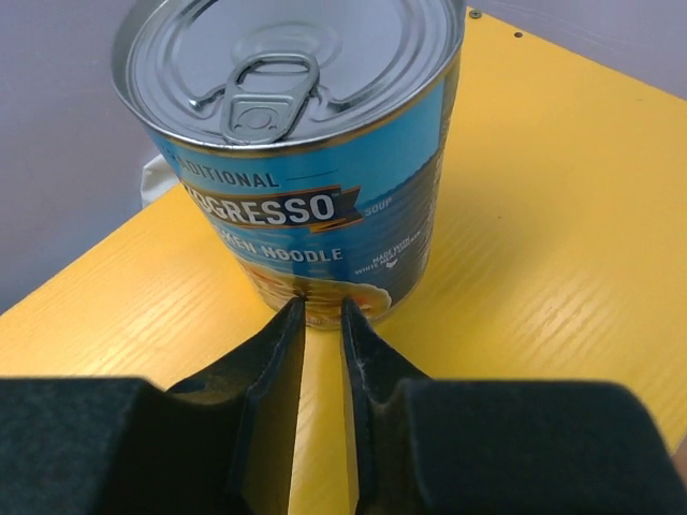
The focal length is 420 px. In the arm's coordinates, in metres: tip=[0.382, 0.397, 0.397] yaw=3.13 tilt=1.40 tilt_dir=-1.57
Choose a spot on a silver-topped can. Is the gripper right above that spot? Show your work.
Silver-topped can: pixel (296, 115)
Where the gripper would land: (322, 309)
Error right in the picture ≈ 0.006 m (as if seen from straight overhead; perspective puts the point's pixel left of the landing spot)
Error up in the picture ≈ 0.005 m
Picture right, in the arm's axes = (cos(yaw), sin(yaw)) = (cos(3.13), sin(3.13)) = (-1.000, 0.012)
Picture up, in the arm's axes = (-sin(yaw), cos(yaw)) = (-0.012, -1.000)
Move = error right × picture right + error up × picture up = 0.006 × (-1.000, 0.012) + 0.005 × (-0.012, -1.000) = (-0.006, -0.005) m
New position = tip + move = (0.382, 0.397) + (-0.006, -0.005) = (0.376, 0.392) m
Distance to move = √((-0.006)² + (-0.005)²) = 0.008 m
Lined up (within 0.02 m)? 0.008 < 0.02, so yes
